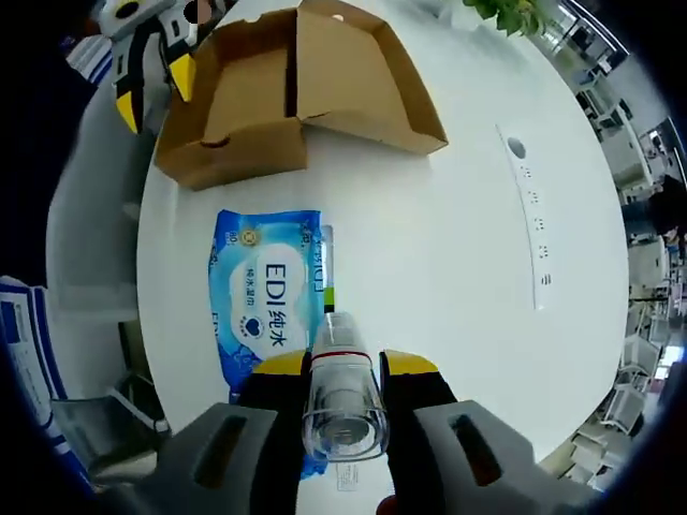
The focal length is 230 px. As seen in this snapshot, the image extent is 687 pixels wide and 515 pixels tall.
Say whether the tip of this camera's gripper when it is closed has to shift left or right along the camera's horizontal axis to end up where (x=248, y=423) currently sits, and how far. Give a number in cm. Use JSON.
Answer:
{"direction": "left", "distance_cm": 4.0}

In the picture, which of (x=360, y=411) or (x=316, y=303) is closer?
(x=360, y=411)

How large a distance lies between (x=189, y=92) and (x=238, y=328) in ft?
0.744

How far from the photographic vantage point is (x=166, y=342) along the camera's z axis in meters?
0.216

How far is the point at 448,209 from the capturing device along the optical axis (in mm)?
242

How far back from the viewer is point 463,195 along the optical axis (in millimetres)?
245

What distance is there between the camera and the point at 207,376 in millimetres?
213

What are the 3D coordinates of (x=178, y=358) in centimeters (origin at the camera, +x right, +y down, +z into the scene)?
(-21.8, 13.8, 21.4)

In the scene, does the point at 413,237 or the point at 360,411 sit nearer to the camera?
the point at 360,411

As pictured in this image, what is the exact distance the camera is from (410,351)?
0.730 ft

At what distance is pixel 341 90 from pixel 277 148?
3.64 inches

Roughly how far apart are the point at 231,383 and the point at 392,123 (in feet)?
0.941

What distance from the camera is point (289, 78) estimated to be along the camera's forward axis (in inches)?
10.27

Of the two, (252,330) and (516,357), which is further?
(516,357)

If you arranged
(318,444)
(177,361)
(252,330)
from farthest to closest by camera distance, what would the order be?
(177,361), (252,330), (318,444)

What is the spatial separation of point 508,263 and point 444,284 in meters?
0.103

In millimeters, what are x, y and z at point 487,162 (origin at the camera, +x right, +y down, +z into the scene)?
(202, -129, 252)

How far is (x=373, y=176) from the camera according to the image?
245 mm

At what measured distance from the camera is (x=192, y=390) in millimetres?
210

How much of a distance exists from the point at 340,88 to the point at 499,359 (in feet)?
1.236

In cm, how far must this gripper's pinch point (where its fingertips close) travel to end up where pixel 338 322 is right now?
2.3

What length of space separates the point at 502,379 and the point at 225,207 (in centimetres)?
42.5

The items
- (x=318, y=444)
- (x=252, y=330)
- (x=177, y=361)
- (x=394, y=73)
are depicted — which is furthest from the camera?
(x=394, y=73)

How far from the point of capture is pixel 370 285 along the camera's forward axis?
0.756 feet

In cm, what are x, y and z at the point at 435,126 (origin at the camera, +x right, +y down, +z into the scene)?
(10.4, -14.6, 21.3)

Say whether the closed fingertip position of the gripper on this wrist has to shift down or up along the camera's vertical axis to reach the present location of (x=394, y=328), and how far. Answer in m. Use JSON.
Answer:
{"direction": "down", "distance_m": 0.024}

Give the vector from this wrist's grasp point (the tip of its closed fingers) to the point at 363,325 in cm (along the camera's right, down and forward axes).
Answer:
(0.9, 1.9, 9.8)
